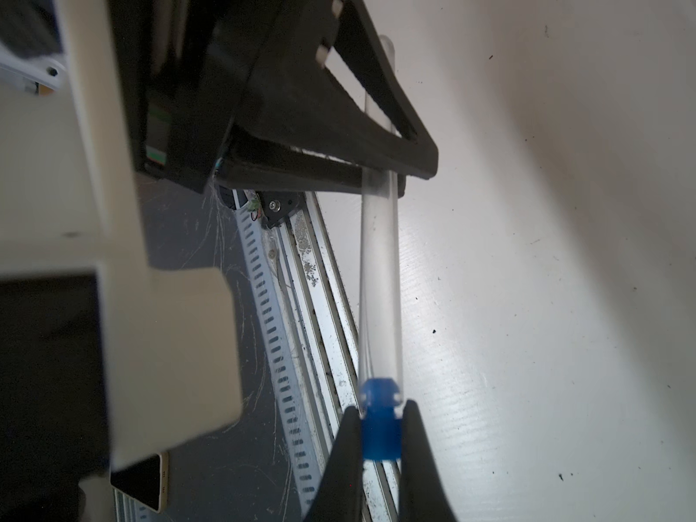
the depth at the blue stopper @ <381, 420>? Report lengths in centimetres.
8.8 centimeters

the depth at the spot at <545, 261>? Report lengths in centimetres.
20.8 centimeters

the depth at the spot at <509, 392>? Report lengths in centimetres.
21.9 centimeters

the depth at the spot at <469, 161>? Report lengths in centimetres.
24.2 centimeters

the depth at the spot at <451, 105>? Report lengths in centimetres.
25.3 centimeters

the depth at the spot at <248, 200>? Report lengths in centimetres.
39.2 centimeters

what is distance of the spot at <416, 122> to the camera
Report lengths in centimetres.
13.5 centimeters

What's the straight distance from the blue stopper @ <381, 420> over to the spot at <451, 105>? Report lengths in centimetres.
25.4 centimeters

